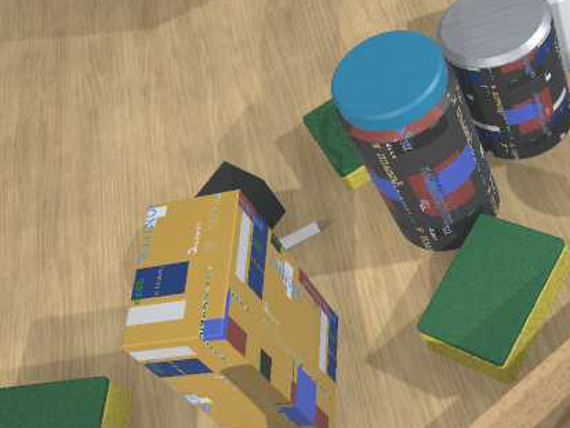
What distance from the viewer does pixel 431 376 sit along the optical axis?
555 mm

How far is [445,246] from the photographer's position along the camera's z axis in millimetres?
587

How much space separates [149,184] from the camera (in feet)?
2.465

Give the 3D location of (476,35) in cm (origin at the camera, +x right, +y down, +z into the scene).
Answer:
(12.3, -11.5, 54.6)

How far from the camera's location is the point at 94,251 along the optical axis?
733 millimetres

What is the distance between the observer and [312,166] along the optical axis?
0.689m

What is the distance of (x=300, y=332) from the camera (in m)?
0.531

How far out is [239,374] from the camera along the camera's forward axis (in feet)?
1.546

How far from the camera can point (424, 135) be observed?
494mm

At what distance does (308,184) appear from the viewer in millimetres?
680

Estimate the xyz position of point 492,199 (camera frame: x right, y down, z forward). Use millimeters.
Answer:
(140, -10, 579)

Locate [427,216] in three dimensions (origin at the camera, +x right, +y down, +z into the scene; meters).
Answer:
(0.092, 0.001, 0.557)
